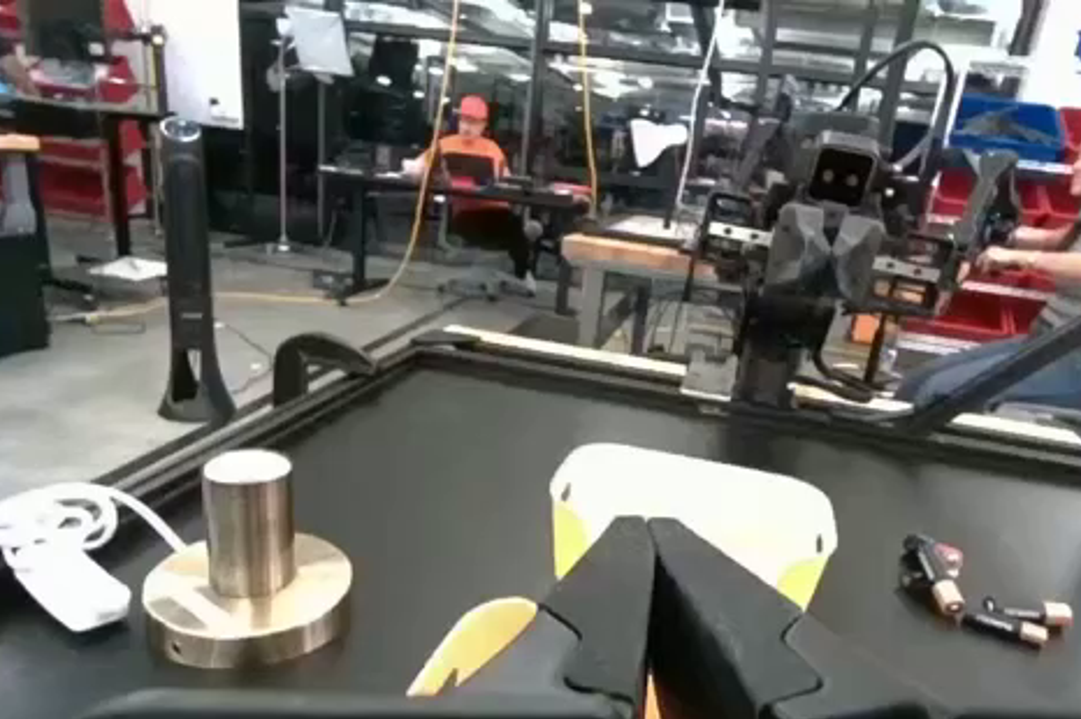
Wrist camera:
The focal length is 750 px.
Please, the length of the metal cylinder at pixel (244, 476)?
74mm
